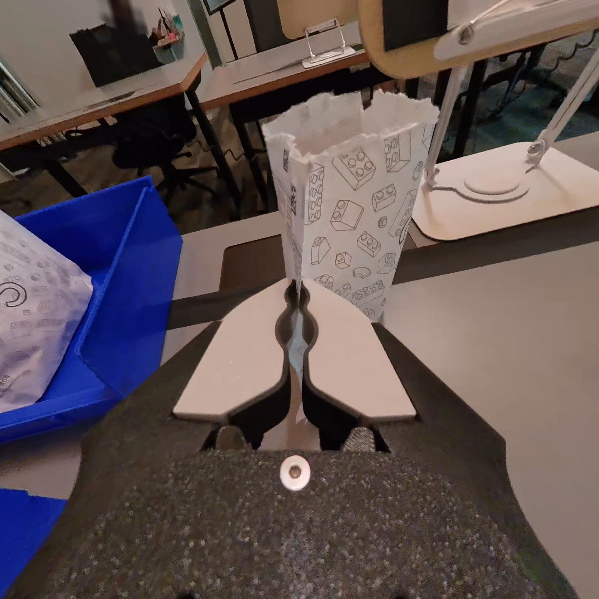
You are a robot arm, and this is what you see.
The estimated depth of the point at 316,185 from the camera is 11 cm.
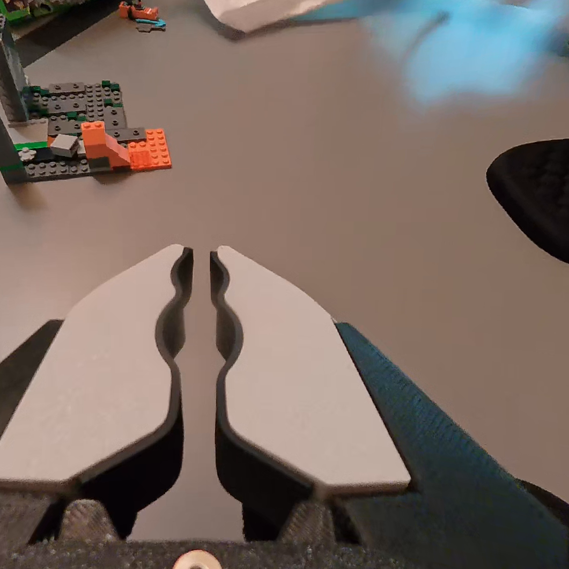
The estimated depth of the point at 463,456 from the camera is 7 cm.
